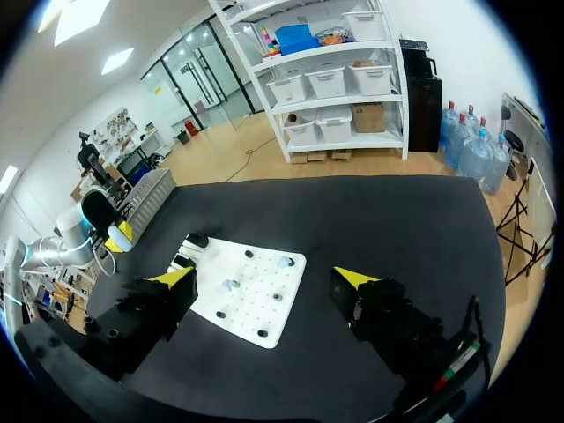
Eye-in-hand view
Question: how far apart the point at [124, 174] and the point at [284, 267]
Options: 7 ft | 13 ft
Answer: 13 ft

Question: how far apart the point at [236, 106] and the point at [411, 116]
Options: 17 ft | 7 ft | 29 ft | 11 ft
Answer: 11 ft

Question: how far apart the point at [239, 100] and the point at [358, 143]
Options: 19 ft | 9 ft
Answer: 9 ft

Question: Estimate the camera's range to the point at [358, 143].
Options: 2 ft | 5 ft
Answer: 5 ft

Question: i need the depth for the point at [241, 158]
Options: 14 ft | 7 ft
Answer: 7 ft

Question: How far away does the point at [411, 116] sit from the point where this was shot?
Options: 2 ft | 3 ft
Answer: 3 ft

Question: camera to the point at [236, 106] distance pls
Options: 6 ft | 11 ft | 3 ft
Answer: 11 ft

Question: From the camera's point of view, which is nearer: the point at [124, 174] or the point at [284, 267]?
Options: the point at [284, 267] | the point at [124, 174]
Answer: the point at [284, 267]

